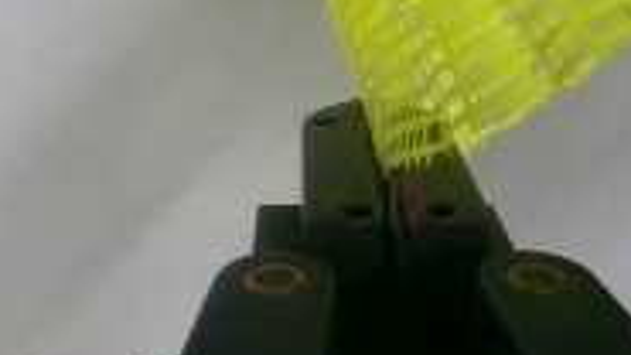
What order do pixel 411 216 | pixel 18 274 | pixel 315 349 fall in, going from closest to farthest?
pixel 315 349 < pixel 411 216 < pixel 18 274

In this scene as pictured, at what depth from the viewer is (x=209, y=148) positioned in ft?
0.536

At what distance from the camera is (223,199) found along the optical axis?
6.52 inches

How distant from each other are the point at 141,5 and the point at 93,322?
7.0 centimetres

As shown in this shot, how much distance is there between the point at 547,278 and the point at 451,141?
0.073ft

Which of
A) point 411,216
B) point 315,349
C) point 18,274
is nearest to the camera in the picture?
point 315,349

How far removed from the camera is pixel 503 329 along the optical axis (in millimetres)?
71

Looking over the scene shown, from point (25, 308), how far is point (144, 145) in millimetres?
45

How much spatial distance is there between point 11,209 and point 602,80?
13.8 cm

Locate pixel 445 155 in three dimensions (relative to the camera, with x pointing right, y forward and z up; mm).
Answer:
(18, 101, 3)

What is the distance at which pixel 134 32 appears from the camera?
0.516 ft

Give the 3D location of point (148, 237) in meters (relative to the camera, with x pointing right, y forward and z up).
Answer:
(-0.037, 0.164, -0.013)

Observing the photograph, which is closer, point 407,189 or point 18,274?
point 407,189

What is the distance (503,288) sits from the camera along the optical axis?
0.077 meters

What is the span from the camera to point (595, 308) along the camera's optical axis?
0.074 metres

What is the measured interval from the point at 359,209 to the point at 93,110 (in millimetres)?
86

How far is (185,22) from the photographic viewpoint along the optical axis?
0.159 m

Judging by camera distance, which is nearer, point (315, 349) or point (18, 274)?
point (315, 349)

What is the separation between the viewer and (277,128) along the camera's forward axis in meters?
0.165

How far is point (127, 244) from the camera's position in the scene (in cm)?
16.3

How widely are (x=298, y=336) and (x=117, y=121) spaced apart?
0.335 ft

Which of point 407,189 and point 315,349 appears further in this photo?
point 407,189

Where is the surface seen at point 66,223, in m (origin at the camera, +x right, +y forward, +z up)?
(-0.054, 0.160, -0.010)
